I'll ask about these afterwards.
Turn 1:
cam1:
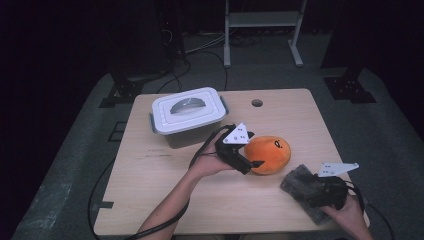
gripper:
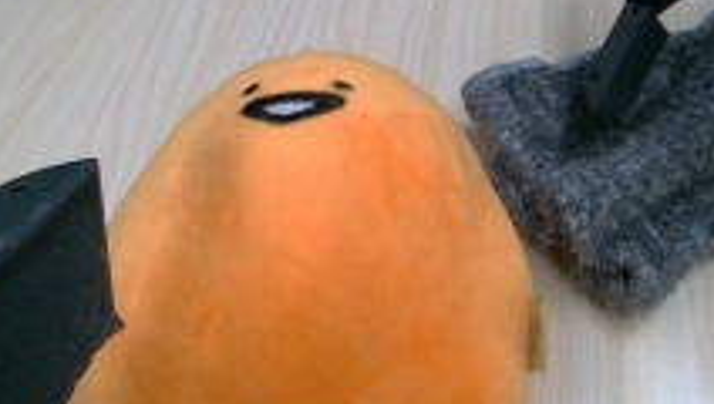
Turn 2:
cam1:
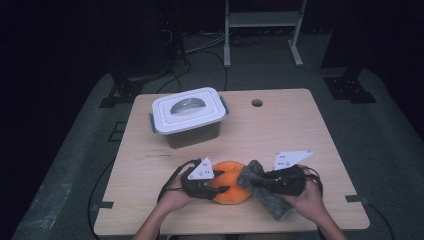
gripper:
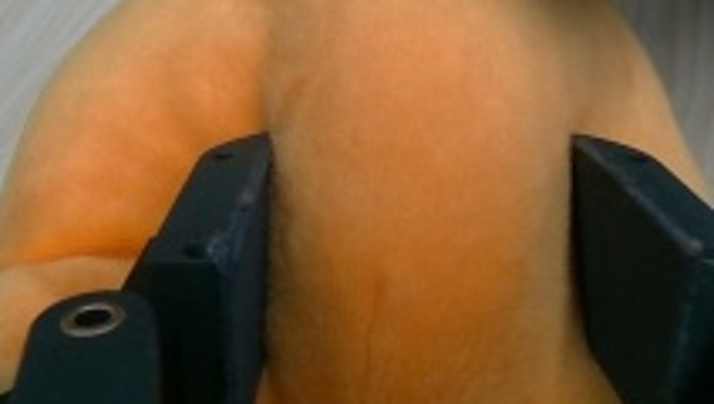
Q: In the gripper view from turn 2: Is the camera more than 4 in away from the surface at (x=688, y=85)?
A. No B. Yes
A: B. Yes
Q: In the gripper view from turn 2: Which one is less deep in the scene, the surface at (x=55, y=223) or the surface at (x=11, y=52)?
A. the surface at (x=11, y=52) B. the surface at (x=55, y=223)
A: B. the surface at (x=55, y=223)
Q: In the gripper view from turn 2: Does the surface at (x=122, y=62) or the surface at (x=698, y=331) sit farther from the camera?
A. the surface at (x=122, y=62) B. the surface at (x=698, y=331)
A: A. the surface at (x=122, y=62)
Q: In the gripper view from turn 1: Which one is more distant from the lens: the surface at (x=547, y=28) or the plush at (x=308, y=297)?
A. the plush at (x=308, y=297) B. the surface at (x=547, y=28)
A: B. the surface at (x=547, y=28)
